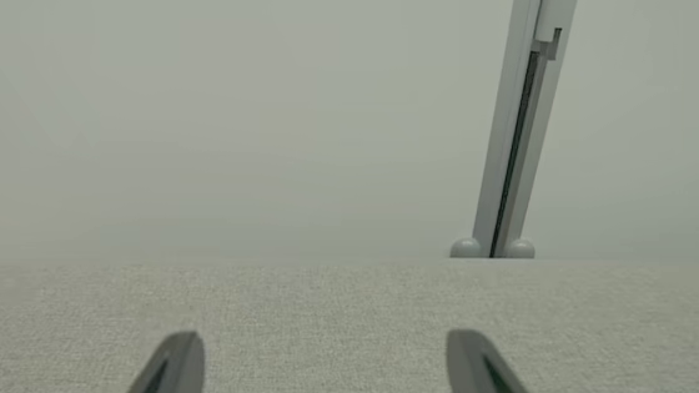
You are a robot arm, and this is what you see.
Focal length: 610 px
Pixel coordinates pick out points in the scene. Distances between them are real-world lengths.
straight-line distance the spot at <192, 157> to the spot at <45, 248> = 0.23 m
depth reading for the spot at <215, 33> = 0.72 m
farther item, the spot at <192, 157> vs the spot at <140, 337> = the spot at <192, 157>
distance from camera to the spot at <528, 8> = 0.74 m
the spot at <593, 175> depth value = 0.81 m
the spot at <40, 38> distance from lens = 0.70 m
